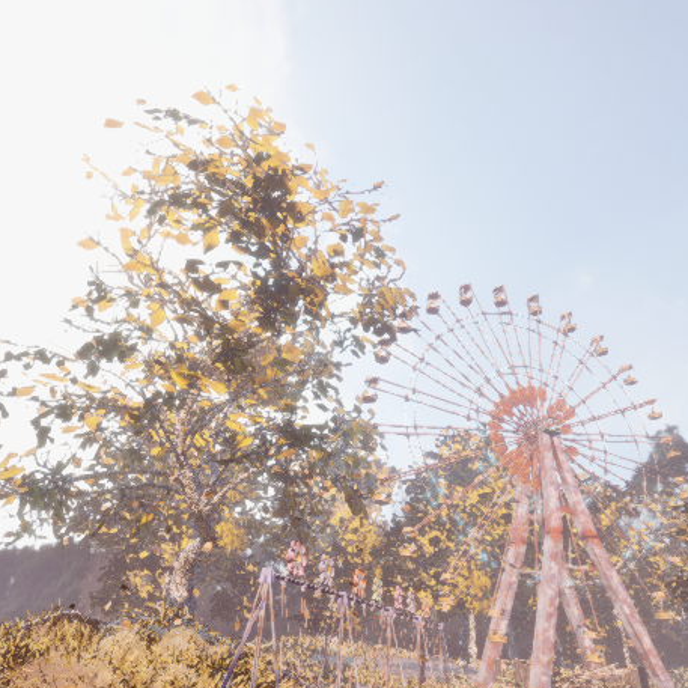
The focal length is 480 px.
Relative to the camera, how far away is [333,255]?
25646mm

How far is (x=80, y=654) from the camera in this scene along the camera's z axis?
2055 cm

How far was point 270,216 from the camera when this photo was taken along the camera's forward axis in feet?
72.6

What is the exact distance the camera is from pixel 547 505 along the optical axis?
1867 inches

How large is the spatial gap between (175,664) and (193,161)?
856 inches

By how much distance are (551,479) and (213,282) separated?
41.7m

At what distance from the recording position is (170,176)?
70.2ft

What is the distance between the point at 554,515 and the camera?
46289 millimetres

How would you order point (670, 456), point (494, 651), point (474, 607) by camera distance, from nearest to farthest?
point (494, 651) → point (474, 607) → point (670, 456)

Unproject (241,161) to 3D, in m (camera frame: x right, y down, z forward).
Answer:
(-4.72, -8.36, 23.75)

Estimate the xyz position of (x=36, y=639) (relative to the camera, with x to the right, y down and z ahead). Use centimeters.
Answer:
(-1483, 1435, 2241)

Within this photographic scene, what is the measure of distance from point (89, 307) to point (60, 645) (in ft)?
53.1

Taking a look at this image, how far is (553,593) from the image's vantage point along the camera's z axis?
1612 inches

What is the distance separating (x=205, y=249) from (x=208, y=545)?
1338 centimetres

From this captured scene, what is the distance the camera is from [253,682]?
12.3 meters

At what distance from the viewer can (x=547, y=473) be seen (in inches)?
1951

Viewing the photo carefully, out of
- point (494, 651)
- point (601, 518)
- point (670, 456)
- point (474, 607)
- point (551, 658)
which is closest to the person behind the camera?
point (551, 658)

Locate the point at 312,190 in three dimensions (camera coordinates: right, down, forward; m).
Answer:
(-1.49, -7.43, 24.83)

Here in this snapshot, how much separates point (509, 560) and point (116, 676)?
1631 inches

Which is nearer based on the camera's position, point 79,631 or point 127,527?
point 79,631

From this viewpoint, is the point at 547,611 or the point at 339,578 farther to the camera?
the point at 339,578

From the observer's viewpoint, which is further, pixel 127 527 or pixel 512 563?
pixel 127 527

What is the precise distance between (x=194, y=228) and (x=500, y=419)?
42232mm
